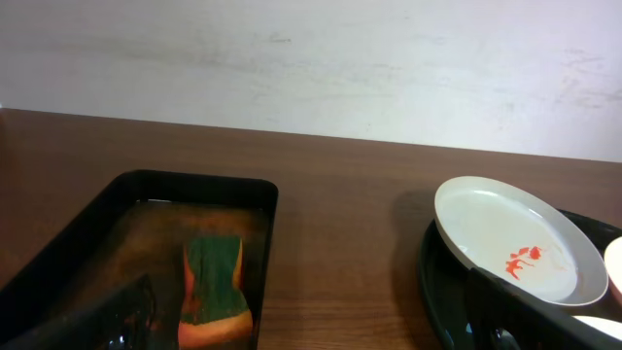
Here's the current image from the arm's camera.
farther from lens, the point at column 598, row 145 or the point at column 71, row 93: point at column 598, row 145
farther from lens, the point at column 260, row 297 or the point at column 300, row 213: point at column 300, row 213
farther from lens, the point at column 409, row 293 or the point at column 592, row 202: point at column 592, row 202
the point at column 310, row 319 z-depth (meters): 0.274
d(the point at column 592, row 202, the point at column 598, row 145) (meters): 0.230
